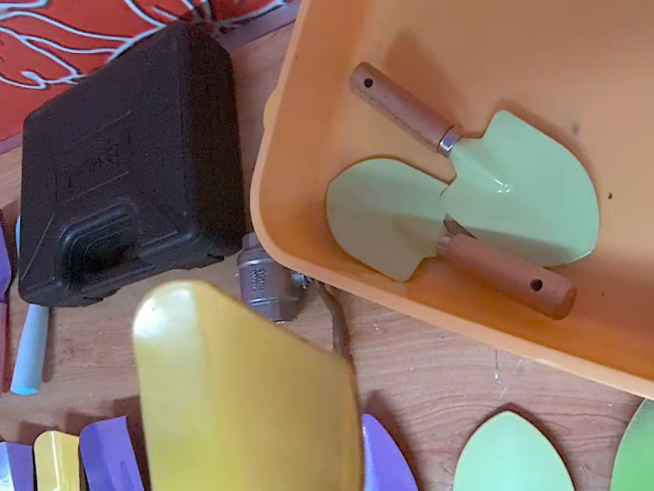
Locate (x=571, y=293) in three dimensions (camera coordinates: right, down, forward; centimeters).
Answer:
(13.5, 2.4, 27.8)

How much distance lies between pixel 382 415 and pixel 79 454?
0.303 metres

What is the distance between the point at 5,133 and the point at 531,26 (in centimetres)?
66.2

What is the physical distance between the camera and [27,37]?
53.3 centimetres

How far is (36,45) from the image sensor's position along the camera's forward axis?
0.543 meters

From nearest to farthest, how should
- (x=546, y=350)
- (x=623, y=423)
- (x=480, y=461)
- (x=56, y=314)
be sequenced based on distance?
(x=546, y=350)
(x=623, y=423)
(x=480, y=461)
(x=56, y=314)

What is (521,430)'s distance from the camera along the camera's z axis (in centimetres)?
30.3

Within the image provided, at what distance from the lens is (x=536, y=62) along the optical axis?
0.337 metres

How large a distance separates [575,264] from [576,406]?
7.8cm

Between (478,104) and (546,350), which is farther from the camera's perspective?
(478,104)

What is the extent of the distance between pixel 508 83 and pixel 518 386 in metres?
0.186

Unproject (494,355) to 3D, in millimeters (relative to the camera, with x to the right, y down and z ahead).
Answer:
(107, 66, 325)

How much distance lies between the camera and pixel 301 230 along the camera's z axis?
378mm

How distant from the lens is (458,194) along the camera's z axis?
34.8 cm

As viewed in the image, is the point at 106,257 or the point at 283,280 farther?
the point at 106,257

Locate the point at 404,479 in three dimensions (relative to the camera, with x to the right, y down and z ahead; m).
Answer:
(0.050, 0.141, 0.331)

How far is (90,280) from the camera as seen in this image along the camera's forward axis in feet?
1.562

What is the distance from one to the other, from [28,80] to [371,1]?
41.9cm

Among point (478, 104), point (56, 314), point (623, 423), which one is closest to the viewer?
point (623, 423)

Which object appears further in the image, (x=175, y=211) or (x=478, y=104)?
(x=175, y=211)

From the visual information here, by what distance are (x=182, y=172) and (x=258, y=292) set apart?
109mm

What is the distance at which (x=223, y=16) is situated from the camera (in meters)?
0.512

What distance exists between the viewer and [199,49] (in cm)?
45.0
